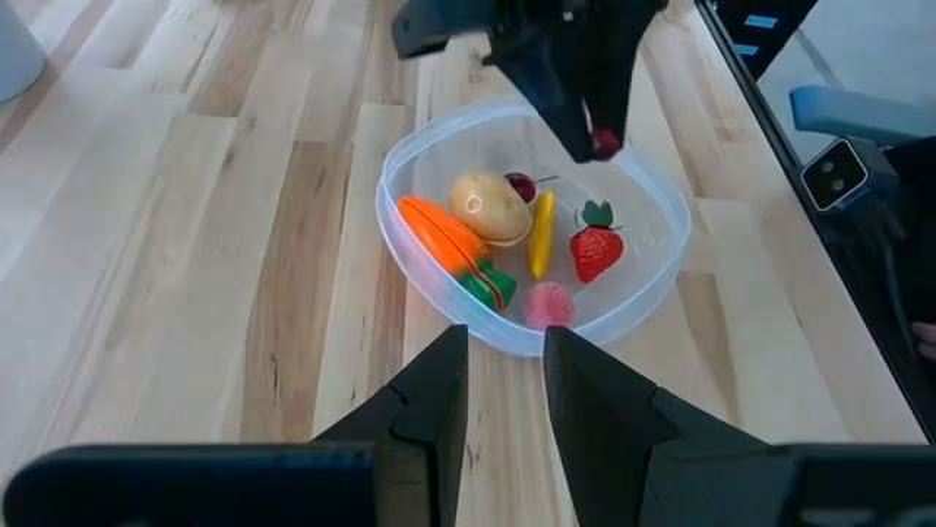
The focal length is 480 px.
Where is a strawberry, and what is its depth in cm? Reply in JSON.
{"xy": [595, 246], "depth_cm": 30.2}
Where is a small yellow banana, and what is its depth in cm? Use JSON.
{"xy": [541, 239], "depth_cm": 31.4}
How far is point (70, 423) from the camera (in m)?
0.230
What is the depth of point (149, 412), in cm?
23.7
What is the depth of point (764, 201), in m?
0.387
